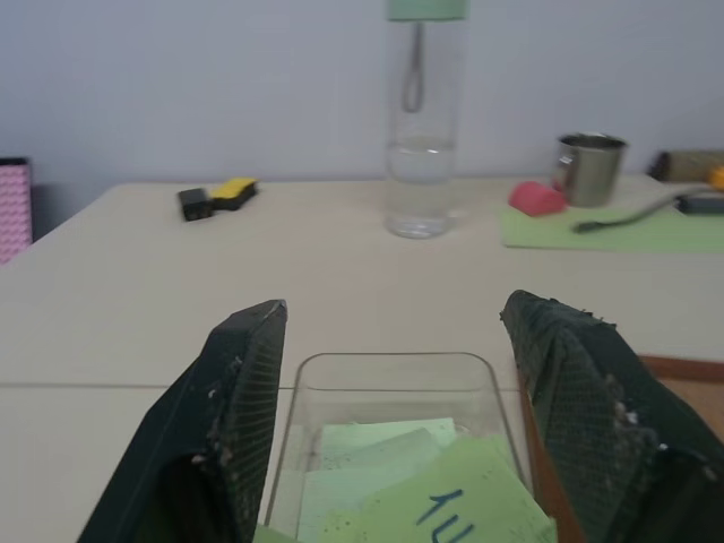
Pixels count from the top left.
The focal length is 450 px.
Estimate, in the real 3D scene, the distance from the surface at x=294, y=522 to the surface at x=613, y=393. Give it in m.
0.194
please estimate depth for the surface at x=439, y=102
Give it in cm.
42.1
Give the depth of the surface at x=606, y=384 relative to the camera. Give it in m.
0.063
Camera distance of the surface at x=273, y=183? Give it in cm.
64.1
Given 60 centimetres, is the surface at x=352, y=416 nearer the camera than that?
yes
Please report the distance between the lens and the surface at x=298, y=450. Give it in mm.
240
